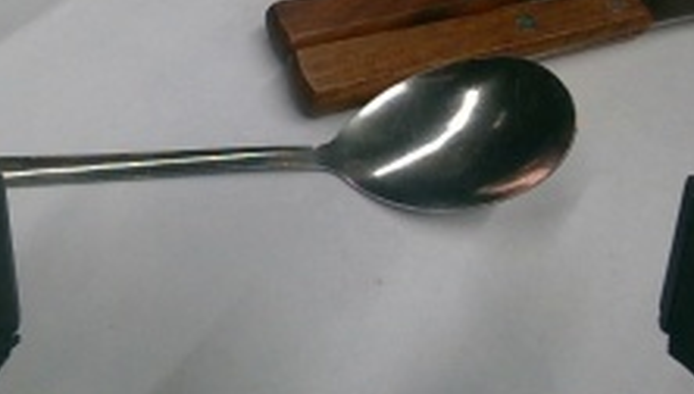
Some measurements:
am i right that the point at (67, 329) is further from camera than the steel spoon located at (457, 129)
no
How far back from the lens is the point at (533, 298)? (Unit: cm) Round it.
14
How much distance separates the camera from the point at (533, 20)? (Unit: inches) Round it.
7
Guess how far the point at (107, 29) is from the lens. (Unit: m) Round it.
0.17
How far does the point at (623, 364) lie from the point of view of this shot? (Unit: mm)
139
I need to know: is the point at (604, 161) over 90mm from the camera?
yes
